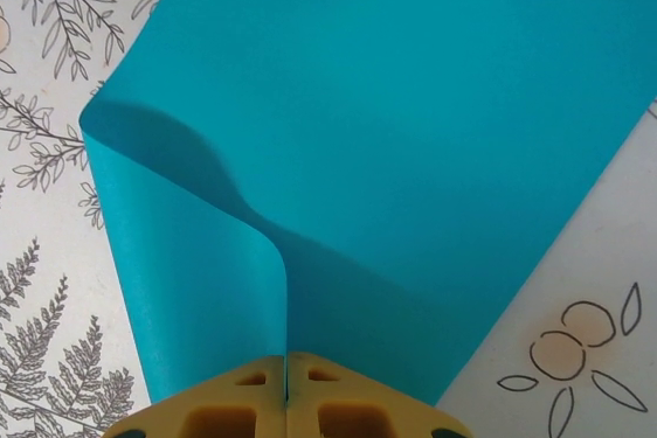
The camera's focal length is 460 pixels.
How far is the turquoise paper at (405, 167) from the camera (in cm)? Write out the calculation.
True size ≈ 10.8 cm
Endpoints: (92, 167), (603, 167)
Apparent size = 603 - 92 = 511 px
Depth = focal length * true size / apparent size = 460 * 10.8 / 511 = 9.7 cm
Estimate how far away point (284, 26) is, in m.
0.097
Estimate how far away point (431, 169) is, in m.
0.090
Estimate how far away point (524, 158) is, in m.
0.086
